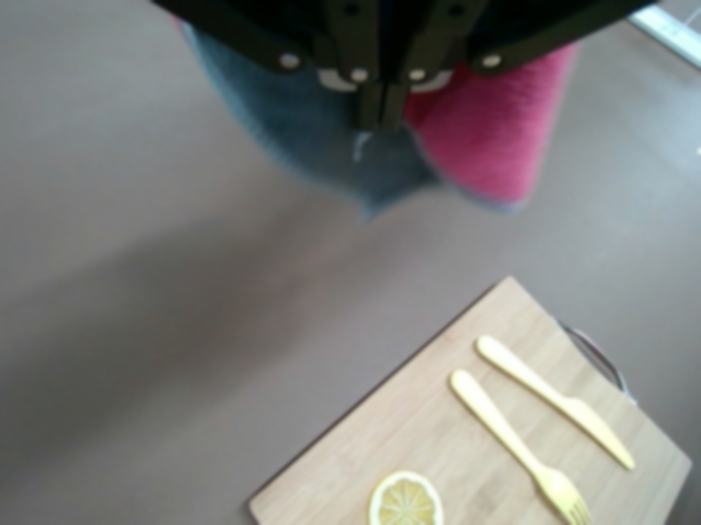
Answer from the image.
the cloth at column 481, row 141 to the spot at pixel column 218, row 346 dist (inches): 11.1
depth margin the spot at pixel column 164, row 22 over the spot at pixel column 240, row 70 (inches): 15.1
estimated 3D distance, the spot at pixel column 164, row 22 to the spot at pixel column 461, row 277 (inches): 19.2
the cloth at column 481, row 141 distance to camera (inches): 6.5
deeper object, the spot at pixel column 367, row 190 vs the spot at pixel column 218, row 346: spot at pixel column 218, row 346
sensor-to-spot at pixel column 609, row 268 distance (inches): 20.0
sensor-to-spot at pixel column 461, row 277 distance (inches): 17.8
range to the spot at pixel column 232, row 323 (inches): 14.7
